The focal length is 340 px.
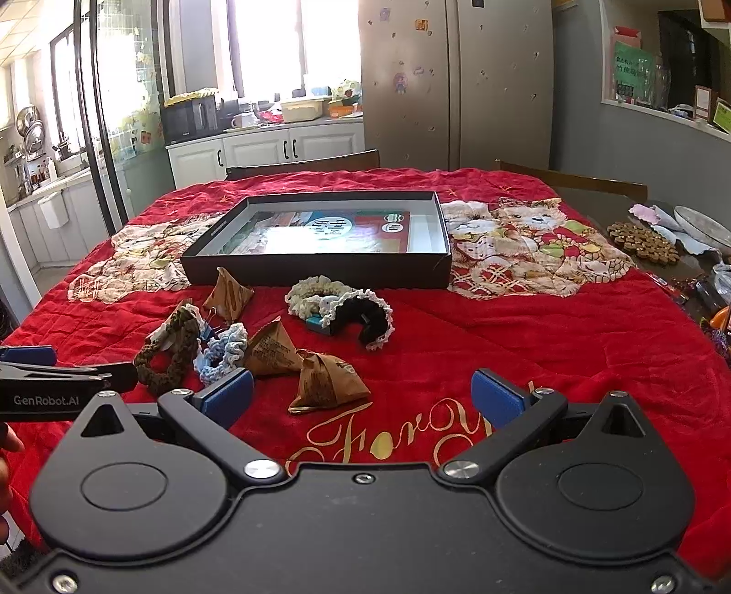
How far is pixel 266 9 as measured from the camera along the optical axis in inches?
67.91

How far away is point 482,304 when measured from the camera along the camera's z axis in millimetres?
326

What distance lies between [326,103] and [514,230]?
72.03 inches

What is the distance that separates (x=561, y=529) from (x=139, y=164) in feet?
7.966

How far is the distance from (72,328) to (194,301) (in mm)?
194

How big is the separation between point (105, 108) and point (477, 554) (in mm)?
2302

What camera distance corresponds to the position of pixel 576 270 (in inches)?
14.43

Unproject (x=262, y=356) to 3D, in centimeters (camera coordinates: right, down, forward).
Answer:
(-7.8, 5.3, 25.1)

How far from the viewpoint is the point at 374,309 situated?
273 mm

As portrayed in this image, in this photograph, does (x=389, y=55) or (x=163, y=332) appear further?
(x=389, y=55)

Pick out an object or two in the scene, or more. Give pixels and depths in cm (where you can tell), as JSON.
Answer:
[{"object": "brown beaded mat", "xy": [644, 240], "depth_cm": 45.5}, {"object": "brown scrunchie", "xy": [171, 347], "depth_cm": 26.3}, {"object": "blue scrunchie", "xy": [222, 350]}, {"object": "shallow black box", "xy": [320, 274], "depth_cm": 36.0}, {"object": "black scrunchie", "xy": [365, 315], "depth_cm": 27.6}, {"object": "plate", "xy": [704, 225]}]

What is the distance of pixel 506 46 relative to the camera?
1.133 m

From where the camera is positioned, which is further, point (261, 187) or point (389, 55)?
point (389, 55)

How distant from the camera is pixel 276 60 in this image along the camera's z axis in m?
1.950

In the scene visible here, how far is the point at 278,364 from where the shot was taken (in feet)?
0.835

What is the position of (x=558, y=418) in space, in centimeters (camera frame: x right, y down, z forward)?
(5.1, 3.4, 7.4)

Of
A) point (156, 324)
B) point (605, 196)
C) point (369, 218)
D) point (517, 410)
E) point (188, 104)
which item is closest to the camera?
point (517, 410)

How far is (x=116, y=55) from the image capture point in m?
1.310
